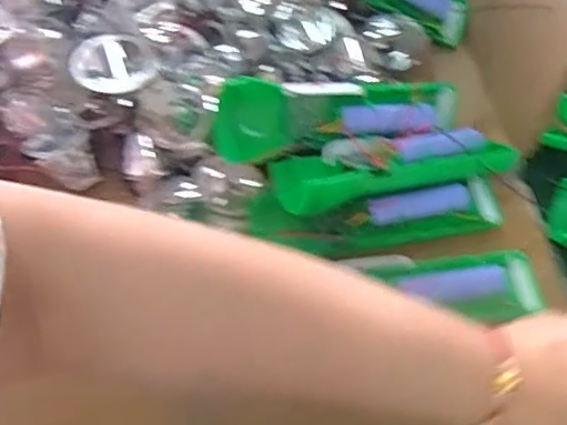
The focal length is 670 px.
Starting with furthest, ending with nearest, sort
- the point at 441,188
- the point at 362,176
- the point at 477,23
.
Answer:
the point at 477,23 > the point at 441,188 > the point at 362,176

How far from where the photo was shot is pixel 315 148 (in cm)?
41.3

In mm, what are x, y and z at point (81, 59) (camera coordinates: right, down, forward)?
(-111, -86, 388)

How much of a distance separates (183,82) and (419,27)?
195 mm

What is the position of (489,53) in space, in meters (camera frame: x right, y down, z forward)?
(0.146, -0.113, 0.457)

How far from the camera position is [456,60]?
20.53 inches

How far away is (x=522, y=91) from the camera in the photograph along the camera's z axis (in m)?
0.426

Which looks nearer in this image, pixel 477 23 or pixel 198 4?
pixel 198 4

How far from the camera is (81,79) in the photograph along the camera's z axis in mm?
389

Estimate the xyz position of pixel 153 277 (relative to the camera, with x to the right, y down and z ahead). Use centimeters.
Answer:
(-4.8, 2.4, 26.3)

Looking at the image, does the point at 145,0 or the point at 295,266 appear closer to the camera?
the point at 295,266

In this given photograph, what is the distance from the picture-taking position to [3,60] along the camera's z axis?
400mm

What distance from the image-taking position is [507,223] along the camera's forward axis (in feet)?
1.471

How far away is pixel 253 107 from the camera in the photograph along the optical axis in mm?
396

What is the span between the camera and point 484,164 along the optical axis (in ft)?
1.384

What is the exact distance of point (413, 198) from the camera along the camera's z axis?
42.0cm

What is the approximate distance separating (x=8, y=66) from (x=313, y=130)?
17.7 cm

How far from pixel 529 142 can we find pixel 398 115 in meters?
0.100

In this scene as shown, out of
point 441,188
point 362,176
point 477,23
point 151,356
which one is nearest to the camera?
point 151,356

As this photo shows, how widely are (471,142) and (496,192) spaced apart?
4.4 cm

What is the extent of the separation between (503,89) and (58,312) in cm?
31.5

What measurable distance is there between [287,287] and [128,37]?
0.203 meters

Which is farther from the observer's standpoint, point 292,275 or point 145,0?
point 145,0
